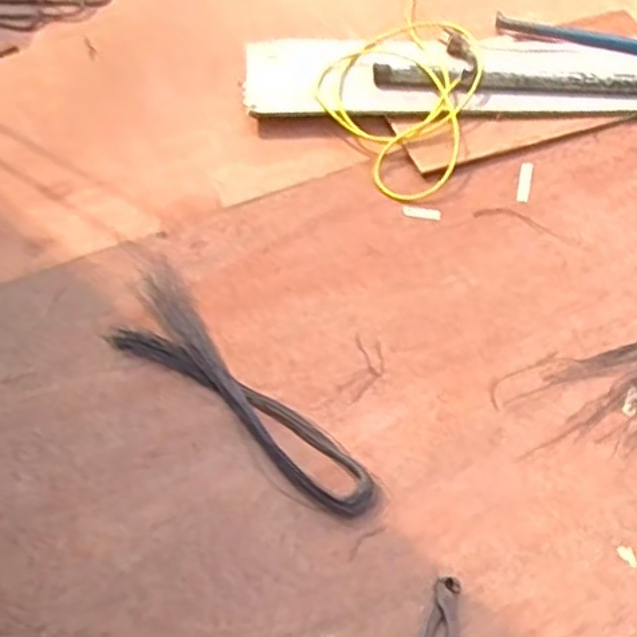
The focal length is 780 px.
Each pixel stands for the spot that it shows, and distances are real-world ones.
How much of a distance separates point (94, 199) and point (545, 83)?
2.581 ft

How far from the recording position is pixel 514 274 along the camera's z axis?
3.870 feet

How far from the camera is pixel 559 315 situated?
1129 millimetres

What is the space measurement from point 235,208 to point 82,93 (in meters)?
0.41

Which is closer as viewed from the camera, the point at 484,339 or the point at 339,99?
the point at 484,339

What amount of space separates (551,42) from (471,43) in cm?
17.5

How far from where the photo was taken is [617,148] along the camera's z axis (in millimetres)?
1332

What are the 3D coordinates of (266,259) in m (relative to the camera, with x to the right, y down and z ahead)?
(-0.075, -0.087, 1.216)

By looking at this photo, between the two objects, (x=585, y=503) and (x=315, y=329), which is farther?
(x=315, y=329)

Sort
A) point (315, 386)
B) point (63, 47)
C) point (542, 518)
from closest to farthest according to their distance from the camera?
1. point (542, 518)
2. point (315, 386)
3. point (63, 47)

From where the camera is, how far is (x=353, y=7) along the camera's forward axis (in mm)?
1616

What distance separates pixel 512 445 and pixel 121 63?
1.02m

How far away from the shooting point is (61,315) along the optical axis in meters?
1.17

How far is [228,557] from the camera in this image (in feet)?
3.09

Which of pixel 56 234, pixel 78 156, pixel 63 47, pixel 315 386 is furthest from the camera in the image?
pixel 63 47

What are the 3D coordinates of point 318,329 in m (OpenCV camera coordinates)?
(0.002, 0.017, 1.134)

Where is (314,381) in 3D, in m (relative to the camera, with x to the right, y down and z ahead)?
(-0.003, 0.088, 1.077)

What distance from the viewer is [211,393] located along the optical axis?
107.3 centimetres

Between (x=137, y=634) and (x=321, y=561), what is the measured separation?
225 mm

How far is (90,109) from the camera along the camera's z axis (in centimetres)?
147.1

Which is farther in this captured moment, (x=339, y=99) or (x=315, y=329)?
(x=339, y=99)

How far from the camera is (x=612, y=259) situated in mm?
1187

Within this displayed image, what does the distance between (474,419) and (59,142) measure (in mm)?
861
